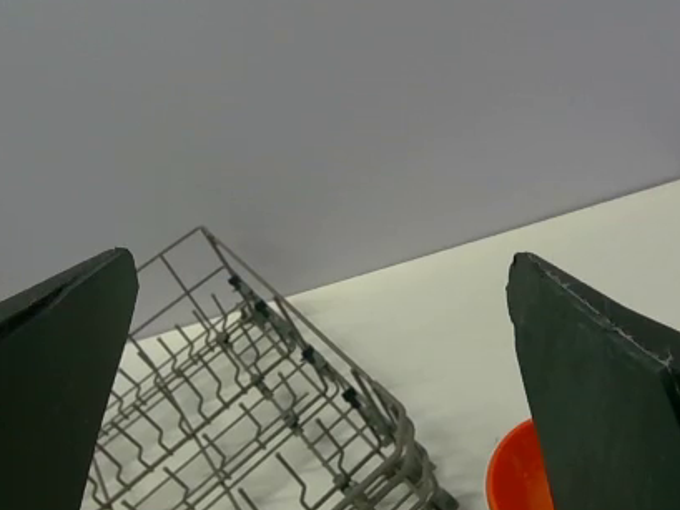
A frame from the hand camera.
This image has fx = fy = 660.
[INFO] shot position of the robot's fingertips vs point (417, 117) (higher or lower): Lower
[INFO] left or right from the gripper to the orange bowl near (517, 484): Right
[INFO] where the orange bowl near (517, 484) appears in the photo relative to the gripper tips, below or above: Below
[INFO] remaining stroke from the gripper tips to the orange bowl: 2.1 inches
